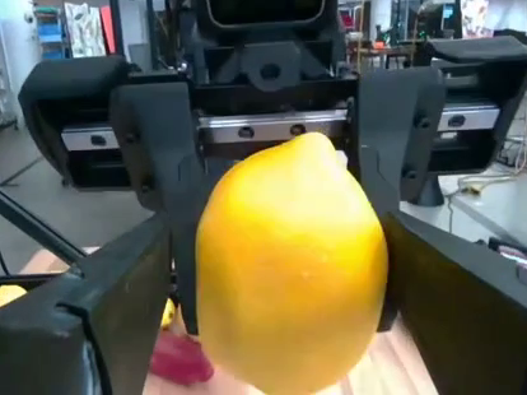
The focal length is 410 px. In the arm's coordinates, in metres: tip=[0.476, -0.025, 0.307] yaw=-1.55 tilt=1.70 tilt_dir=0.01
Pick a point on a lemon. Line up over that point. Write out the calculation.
Lemon: at (292, 260)
Spot straight below the gripper: (272, 233)
Error right in the image ≈ 0.004 m
Error up in the image ≈ -0.013 m
Image right, in the arm's axes = (cos(yaw), sin(yaw)) = (cos(-1.55), sin(-1.55)) = (0.021, -1.000)
Image up, in the arm's axes = (-sin(yaw), cos(yaw)) = (1.000, 0.021)
Move = error right * image right + error up * image up = 0.004 * (0.021, -1.000) + (-0.013) * (1.000, 0.021) = (-0.013, -0.004) m
Target = tip + move = (0.476, -0.025) + (-0.013, -0.004) = (0.463, -0.029) m
Length of the move = sqrt((-0.013)^2 + (-0.004)^2) = 0.014 m
Lined up already (within 0.02 m)? 0.014 < 0.02, so yes
